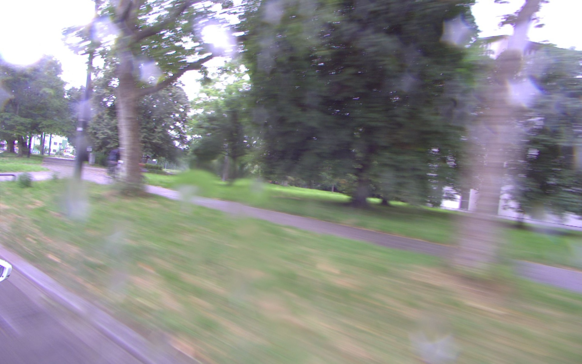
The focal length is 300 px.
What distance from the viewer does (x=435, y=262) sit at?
5081 mm

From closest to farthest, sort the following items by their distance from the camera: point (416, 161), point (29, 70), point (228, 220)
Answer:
point (228, 220) → point (416, 161) → point (29, 70)

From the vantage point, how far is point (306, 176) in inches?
504

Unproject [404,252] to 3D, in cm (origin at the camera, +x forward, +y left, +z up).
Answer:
(590, -221, -119)

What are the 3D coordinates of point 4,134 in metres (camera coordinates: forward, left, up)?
(31.30, 30.13, 5.60)

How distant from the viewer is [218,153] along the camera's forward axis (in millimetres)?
22255

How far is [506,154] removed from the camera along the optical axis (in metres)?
3.93

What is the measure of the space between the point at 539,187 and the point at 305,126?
12766 millimetres

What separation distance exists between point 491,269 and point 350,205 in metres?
13.3

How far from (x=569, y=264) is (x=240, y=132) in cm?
1944

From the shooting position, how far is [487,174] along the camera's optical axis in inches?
159

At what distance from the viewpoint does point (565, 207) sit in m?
13.6

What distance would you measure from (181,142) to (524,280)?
39.4 m

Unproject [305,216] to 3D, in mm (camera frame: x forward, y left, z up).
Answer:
(10497, -447, -872)

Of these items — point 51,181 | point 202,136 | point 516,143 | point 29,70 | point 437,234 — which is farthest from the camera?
point 29,70

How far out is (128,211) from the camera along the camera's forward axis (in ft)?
25.0

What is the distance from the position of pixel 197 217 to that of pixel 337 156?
7.91 m

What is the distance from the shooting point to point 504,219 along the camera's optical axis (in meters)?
4.12

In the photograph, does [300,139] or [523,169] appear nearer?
[300,139]

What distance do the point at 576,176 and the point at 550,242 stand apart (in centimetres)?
616

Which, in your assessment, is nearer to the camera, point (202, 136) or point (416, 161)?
point (416, 161)

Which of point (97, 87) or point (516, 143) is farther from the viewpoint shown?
point (97, 87)

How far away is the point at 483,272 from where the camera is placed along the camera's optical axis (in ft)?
13.0
